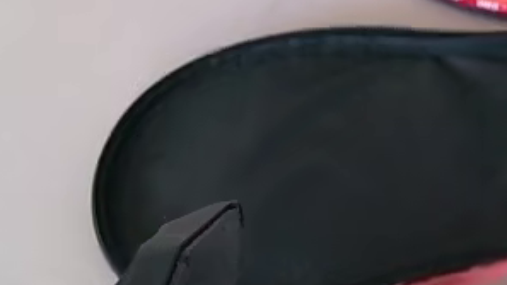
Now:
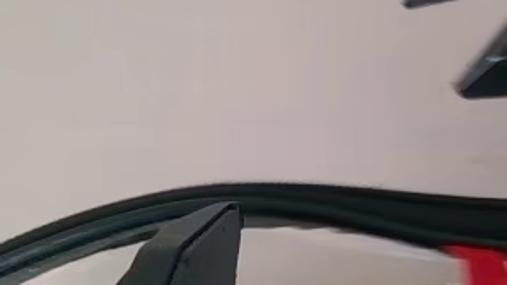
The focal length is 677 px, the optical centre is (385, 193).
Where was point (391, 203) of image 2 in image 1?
moved
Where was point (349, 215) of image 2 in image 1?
moved
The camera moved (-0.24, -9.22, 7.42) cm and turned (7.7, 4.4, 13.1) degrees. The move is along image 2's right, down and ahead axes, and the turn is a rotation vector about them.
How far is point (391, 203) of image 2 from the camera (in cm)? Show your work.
Match in image 1: it moved, so can't triangulate
Depth by eye ≈ 16.3 cm
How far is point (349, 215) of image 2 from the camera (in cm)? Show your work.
Match in image 1: it moved, so can't triangulate
Depth by eye ≈ 16.0 cm
